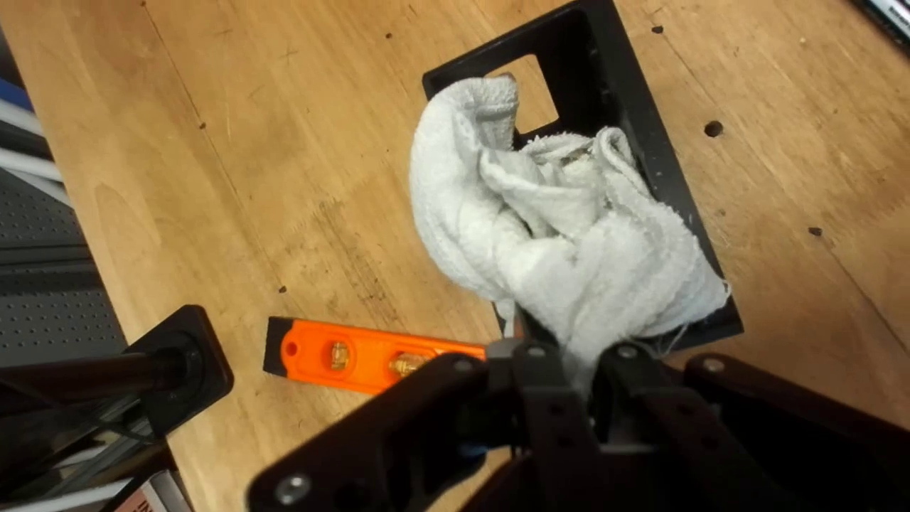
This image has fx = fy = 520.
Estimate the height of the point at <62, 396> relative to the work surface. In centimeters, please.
About 9.7 centimetres
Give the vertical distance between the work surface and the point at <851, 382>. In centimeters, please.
About 0.0 centimetres
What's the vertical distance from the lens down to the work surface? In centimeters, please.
About 32.5 centimetres
